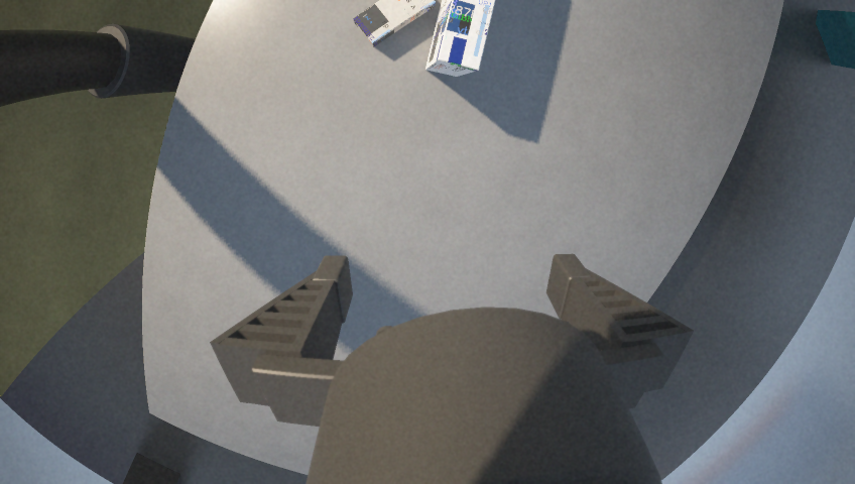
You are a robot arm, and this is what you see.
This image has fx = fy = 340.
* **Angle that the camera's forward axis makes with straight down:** 25°
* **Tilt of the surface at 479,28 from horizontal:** 0°
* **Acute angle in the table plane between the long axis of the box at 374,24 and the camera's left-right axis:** 36°
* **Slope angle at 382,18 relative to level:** 0°
